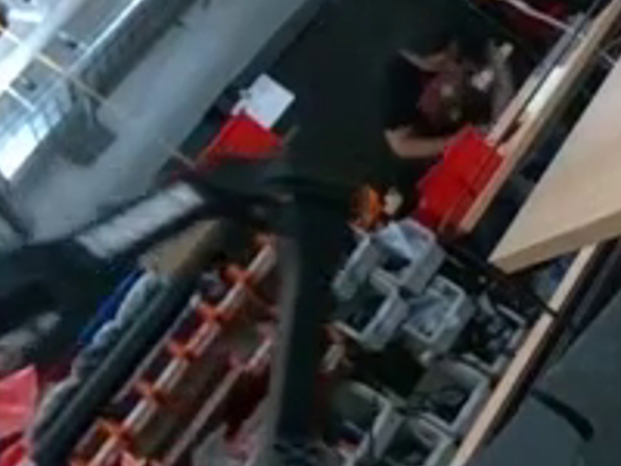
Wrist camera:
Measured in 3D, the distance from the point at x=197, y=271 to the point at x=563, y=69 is 38.3 inches.
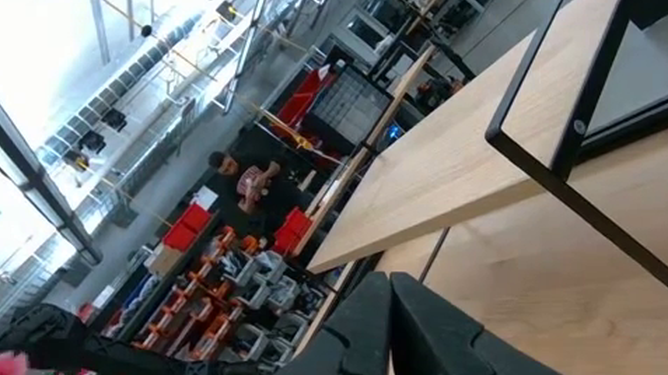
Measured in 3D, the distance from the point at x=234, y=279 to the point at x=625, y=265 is 80.6 inches.
